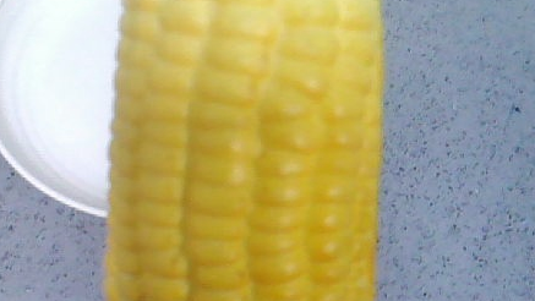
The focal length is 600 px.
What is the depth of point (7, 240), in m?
0.32
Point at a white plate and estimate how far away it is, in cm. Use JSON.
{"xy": [48, 38], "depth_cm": 36.0}
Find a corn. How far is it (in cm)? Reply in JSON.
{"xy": [246, 148], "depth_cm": 8.4}
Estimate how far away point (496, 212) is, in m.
0.33
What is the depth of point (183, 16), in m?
0.08
